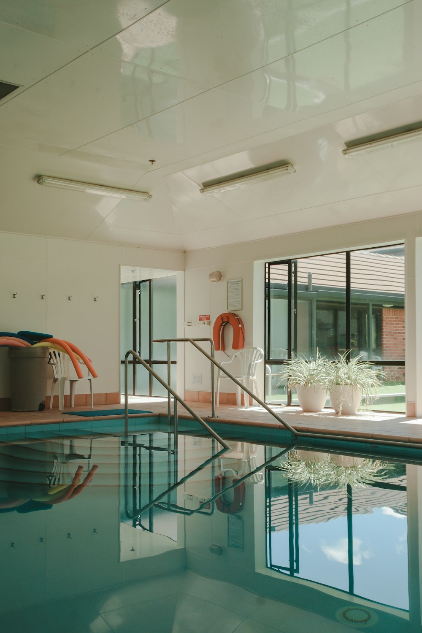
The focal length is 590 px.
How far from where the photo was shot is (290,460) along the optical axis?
5.00 meters

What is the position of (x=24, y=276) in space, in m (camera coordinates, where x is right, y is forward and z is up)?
(-2.49, 7.91, 0.53)

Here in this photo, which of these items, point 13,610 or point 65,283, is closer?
point 13,610

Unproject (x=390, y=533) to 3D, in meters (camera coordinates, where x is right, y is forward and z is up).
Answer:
(0.90, 2.96, -1.08)

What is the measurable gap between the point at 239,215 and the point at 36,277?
9.46 feet

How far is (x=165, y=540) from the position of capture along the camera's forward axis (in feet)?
9.37

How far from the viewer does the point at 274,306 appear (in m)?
8.61

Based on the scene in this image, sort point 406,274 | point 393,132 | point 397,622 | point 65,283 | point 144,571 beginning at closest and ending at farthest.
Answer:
point 397,622 < point 144,571 < point 393,132 < point 406,274 < point 65,283

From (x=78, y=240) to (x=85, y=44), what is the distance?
15.2 ft

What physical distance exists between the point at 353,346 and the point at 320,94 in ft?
12.4

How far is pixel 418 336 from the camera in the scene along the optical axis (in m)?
6.72

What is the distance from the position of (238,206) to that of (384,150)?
7.82ft

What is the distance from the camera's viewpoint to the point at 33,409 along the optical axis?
24.5ft

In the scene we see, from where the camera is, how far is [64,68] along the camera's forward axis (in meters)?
4.28

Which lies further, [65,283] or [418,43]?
[65,283]

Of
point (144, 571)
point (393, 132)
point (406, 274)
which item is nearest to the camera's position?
point (144, 571)

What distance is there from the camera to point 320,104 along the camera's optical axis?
16.4ft

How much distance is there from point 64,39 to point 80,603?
337 centimetres

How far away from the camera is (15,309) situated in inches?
308

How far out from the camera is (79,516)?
331 centimetres

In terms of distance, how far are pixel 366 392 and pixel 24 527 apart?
4.92 metres

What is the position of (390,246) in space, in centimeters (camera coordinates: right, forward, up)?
(224, 742, 88)

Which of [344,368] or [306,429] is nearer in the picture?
[306,429]
